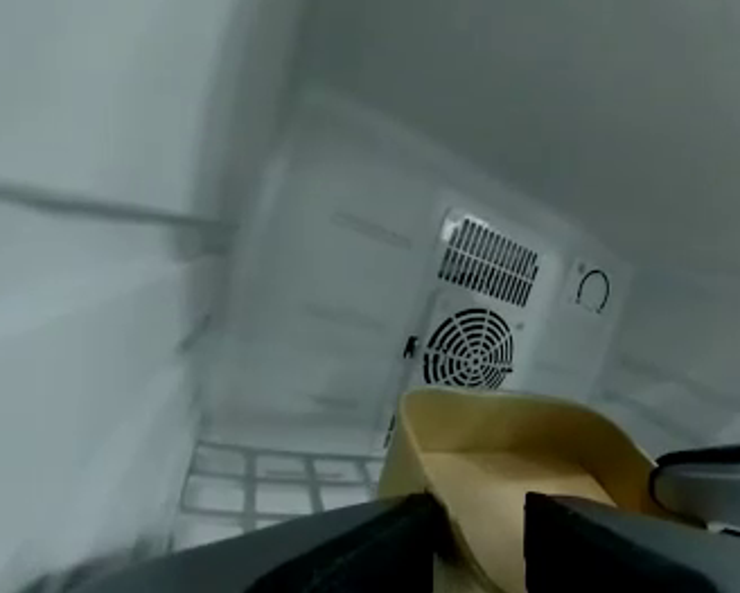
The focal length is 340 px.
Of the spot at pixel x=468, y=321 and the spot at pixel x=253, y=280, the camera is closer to the spot at pixel x=253, y=280.
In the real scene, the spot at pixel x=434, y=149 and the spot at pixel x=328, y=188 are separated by 7.3 centimeters, point to point.
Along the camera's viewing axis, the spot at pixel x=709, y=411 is 17.9 centimeters out.
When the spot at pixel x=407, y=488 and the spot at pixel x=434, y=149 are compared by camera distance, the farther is the spot at pixel x=434, y=149.
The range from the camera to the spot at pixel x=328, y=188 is 21.2 centimeters.
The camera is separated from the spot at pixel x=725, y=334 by 18.2 centimeters.
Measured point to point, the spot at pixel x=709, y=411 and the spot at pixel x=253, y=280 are 36.0 centimeters apart.
